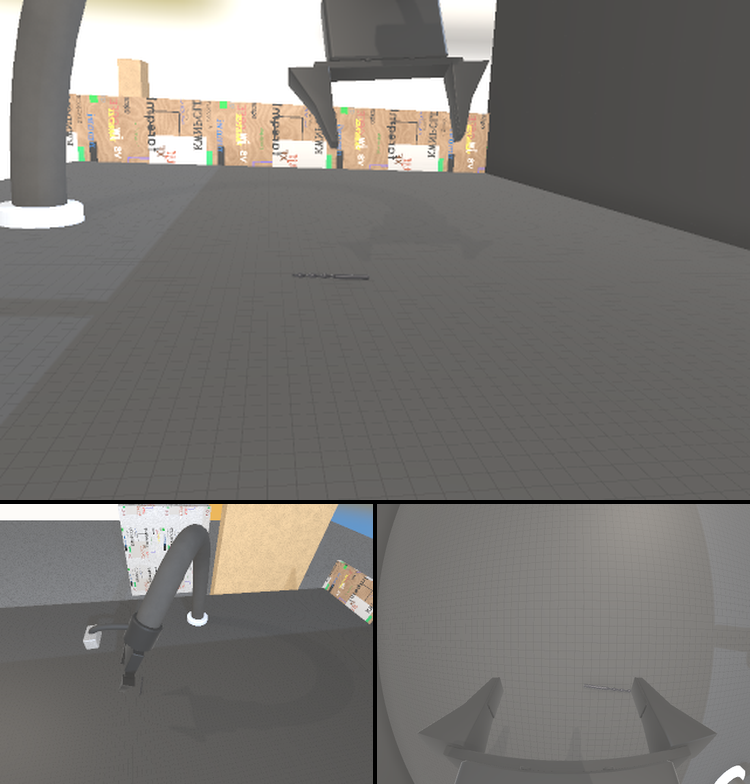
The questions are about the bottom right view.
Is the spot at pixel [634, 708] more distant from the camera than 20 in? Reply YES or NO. NO.
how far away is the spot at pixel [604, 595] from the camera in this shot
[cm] 23.0 cm.
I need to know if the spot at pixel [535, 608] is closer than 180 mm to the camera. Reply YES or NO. NO.
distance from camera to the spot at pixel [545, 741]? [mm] 254 mm.
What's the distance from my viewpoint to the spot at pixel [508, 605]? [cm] 24.5 cm.
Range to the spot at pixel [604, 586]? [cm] 22.9 cm.
